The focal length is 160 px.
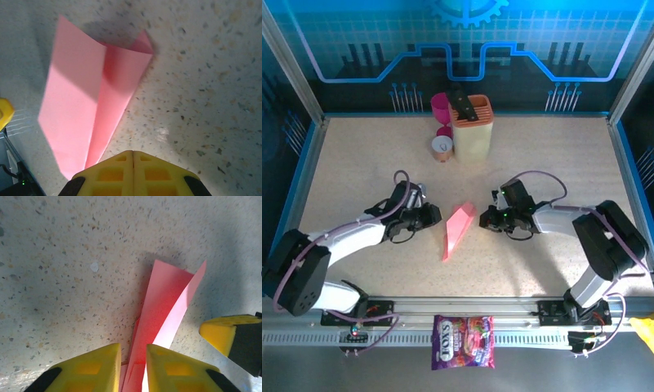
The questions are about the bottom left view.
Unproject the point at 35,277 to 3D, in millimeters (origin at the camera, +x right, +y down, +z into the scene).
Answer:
(-66, -11, 110)

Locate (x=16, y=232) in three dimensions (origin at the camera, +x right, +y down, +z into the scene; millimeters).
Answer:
(-74, -40, 102)

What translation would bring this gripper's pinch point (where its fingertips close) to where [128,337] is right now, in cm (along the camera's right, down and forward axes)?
(-0.3, 0.9, 6.5)

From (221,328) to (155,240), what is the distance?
0.120m

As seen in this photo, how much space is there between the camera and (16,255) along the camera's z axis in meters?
0.103

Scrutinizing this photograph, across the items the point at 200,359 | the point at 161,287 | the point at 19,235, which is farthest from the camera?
the point at 200,359

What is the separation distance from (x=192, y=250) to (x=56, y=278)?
16.9cm

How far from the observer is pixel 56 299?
0.389 ft

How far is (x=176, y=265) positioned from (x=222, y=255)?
0.377 feet

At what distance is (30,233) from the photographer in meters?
0.106

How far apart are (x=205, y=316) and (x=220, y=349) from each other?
6.9 centimetres

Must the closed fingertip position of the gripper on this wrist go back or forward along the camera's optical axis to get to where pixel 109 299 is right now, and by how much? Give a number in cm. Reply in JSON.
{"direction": "forward", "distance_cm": 5.0}

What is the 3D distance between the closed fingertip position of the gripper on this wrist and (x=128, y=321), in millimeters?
64

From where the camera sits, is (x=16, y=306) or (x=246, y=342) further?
(x=246, y=342)

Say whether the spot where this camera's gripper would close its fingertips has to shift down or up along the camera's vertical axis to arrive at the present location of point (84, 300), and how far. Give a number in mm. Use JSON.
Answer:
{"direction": "up", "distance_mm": 29}

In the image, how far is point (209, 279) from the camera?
0.236 m

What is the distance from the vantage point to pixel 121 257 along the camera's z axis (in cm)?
14.8

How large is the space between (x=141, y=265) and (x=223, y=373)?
0.849 feet

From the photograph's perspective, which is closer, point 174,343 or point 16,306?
point 16,306

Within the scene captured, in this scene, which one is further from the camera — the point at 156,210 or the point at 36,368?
the point at 156,210

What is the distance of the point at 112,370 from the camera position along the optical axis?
0.208 ft

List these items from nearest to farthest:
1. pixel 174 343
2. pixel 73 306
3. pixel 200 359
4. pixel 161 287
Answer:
pixel 73 306 < pixel 161 287 < pixel 174 343 < pixel 200 359

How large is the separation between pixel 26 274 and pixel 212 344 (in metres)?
0.191

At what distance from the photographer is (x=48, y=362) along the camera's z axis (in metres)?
0.117

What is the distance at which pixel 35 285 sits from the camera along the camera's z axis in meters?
0.110

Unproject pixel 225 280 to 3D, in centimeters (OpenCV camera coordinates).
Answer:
(15.8, -2.2, 26.4)

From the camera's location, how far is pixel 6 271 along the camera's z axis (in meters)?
0.101
